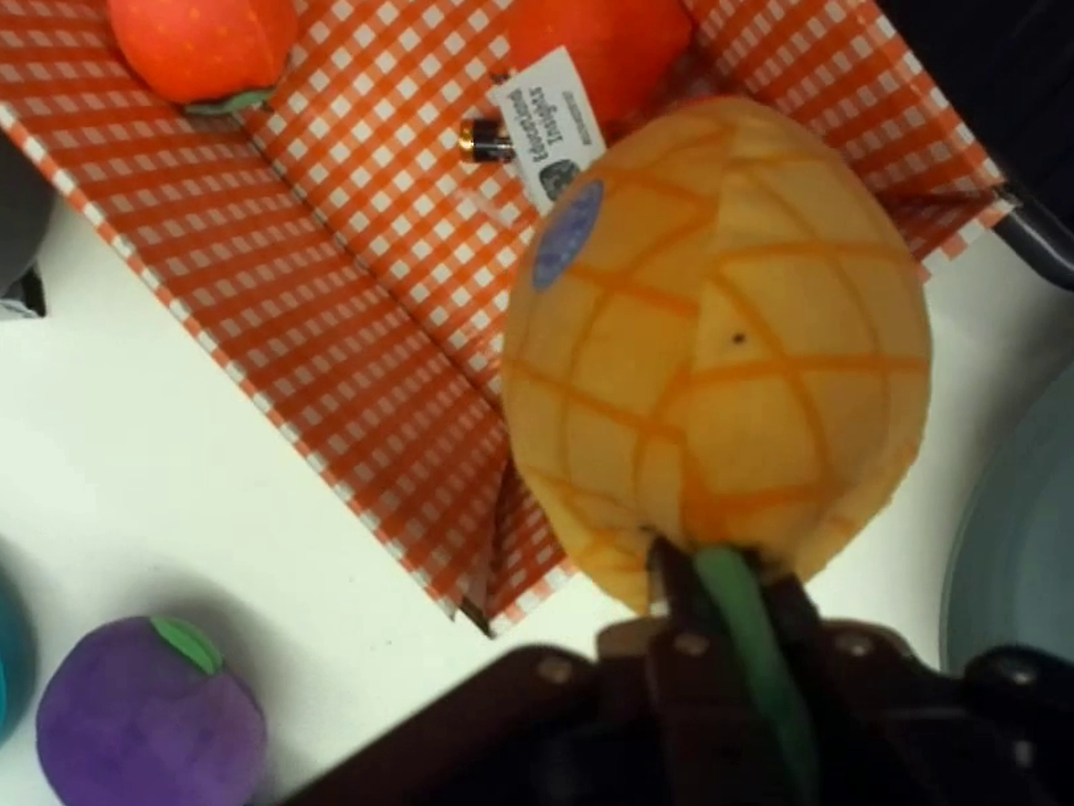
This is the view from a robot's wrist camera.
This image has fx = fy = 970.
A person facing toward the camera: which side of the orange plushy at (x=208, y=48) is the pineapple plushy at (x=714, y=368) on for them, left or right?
Left

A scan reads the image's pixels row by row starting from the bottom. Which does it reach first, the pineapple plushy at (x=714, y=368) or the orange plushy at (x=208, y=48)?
The pineapple plushy

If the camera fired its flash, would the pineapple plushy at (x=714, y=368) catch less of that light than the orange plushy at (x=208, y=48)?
No

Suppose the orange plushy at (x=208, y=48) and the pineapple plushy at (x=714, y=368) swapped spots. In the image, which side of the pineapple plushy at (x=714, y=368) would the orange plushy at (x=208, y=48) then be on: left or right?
Right

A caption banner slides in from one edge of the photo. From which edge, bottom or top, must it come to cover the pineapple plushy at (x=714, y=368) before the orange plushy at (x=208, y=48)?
Bottom

